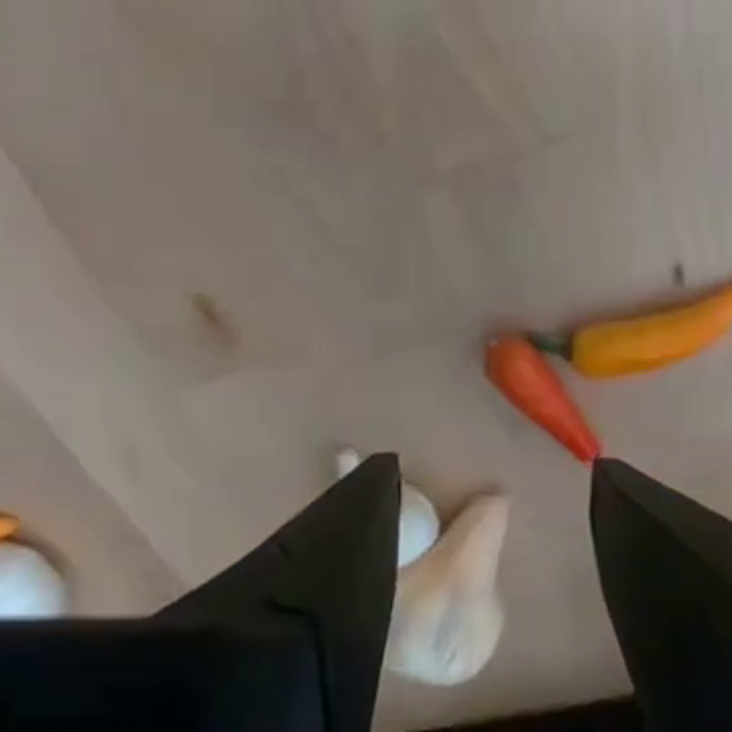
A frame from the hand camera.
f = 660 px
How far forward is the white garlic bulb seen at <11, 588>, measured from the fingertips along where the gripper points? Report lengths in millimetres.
Still 93 mm.
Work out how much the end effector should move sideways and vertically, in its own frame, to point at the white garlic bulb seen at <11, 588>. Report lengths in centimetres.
Go 16.2 cm left and 9.8 cm down.
